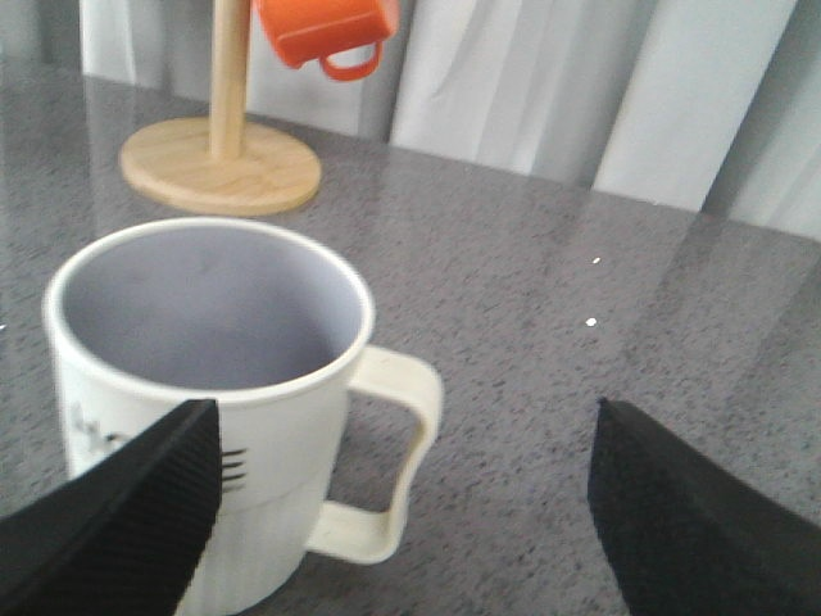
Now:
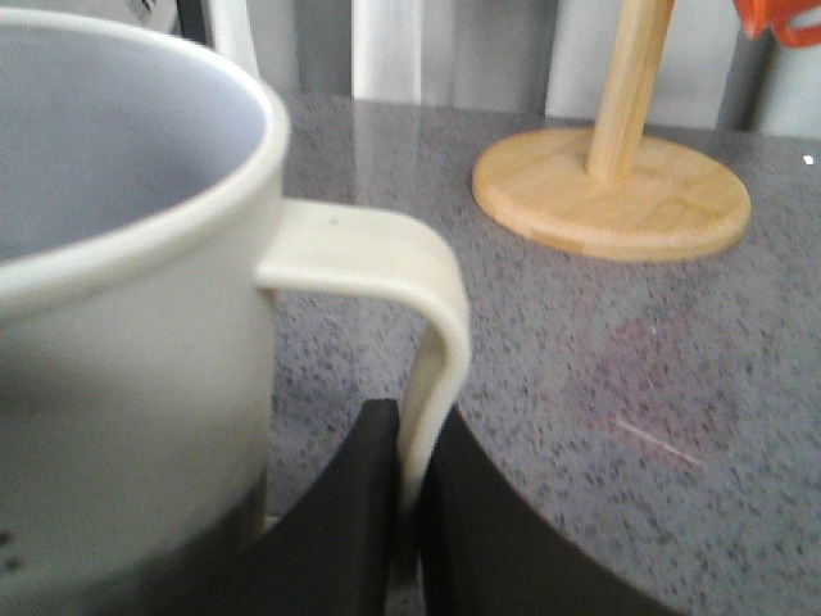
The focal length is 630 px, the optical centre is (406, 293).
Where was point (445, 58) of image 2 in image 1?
[158, 51]
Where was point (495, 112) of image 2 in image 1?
[196, 100]
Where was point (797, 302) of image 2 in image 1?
hidden
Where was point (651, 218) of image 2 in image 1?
[227, 186]
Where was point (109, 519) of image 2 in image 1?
out of view
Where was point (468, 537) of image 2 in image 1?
on the gripper
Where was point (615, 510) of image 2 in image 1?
hidden
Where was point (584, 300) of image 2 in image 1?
hidden
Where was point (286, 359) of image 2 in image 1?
out of view
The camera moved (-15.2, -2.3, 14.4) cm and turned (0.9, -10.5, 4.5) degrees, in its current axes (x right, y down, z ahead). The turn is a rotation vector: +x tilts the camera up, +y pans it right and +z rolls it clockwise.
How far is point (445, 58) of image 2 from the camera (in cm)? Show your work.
Match in image 1: (158, 51)
Lens distortion: small
Without the rotation = (158, 51) rotated by (-0.9, 10.5, -4.5) degrees = (268, 90)
Disparity in x = 268 - 445 = -177 px
Pixels from centre = 268 - 406 = -138 px
Depth = (focal length · move right - pixels from centre · move ahead) / disparity = (630 · (-15.2) - (-138) · 14.4) / (-177) = (-9576 - (-1987.2)) / (-177) = -7588.8 / (-177) = 42.9 cm
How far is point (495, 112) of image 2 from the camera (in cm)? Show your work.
Match in image 1: (196, 100)
Lens distortion: small
Without the rotation = (196, 100) rotated by (-0.9, 10.5, -4.5) degrees = (306, 131)
Disparity in x = 306 - 495 = -189 px
Pixels from centre = 306 - 406 = -100 px
Depth = (focal length · move right - pixels from centre · move ahead) / disparity = (630 · (-15.2) - (-100) · 14.4) / (-189) = (-9576 - (-1440)) / (-189) = -8136 / (-189) = 43.0 cm
